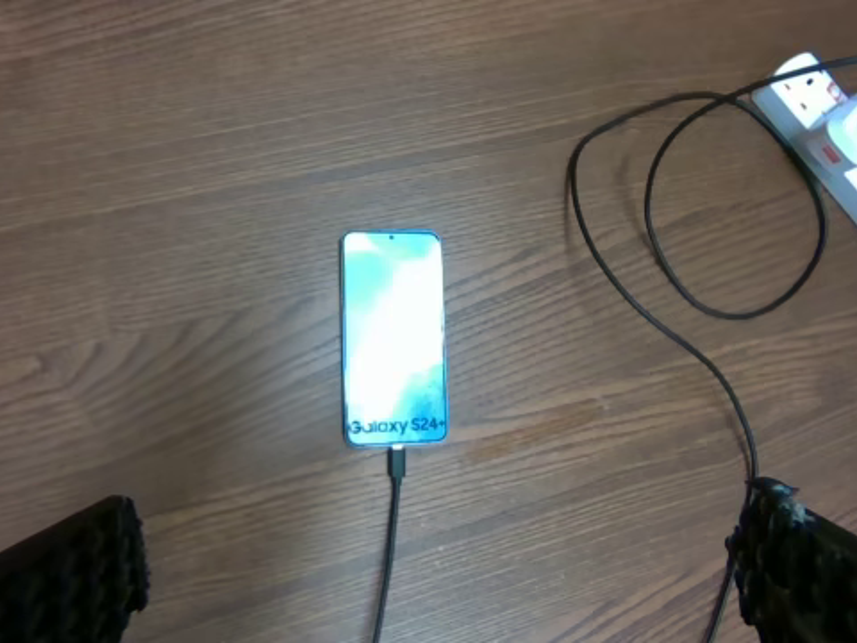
Distance from the claw tips to the phone at (395,395) is estimated at 13 in.
